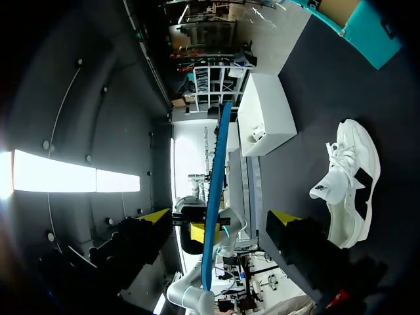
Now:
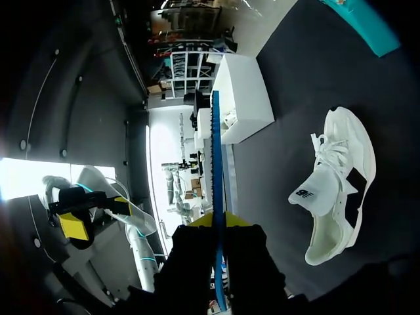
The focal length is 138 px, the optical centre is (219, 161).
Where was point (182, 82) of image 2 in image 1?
[206, 96]
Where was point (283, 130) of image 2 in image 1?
[304, 142]
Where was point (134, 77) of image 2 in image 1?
[158, 90]
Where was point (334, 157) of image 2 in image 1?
[344, 160]
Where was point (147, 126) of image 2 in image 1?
[171, 138]
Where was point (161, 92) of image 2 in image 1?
[185, 106]
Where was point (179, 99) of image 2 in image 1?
[203, 113]
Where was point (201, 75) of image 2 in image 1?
[223, 89]
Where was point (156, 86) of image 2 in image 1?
[180, 100]
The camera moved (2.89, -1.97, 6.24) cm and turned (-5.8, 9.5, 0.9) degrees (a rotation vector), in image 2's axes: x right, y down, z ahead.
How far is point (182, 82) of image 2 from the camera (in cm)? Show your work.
In image 1: (206, 96)
Lens distortion: too large to triangulate
Estimated depth ≈ 407.1 cm
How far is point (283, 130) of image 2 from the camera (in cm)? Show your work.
In image 1: (304, 142)
Lens distortion: too large to triangulate
Estimated depth ≈ 39.7 cm
